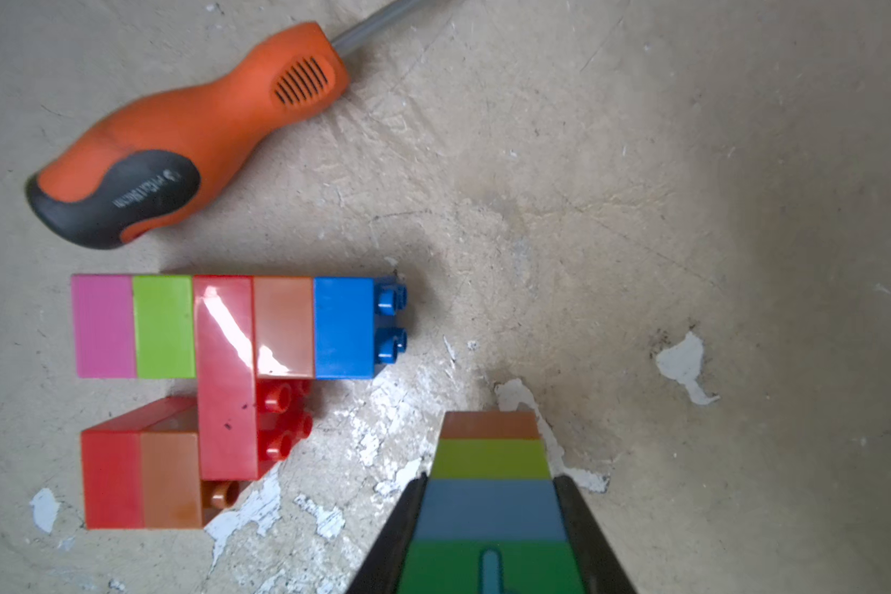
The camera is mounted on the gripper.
Q: If I tell someone to run a cable straight from the camera to one object, which needs more cable, the lime-green brick at pixel 163,292 or the striped lego column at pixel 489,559?
A: the lime-green brick
Q: Pulled directly away from the camera, would the striped lego column lead the way ahead of the lime-green brick at pixel 163,292?
A: no
Q: If this photo were rotated a quarter turn clockwise, would the striped lego column end up above or below the lime-green brick at pixel 163,292?
A: below
Q: Trimming a strip off just one side edge, which side, left or right, would you crop to cut out the striped lego column but keep the lime-green brick at pixel 163,292?
A: right
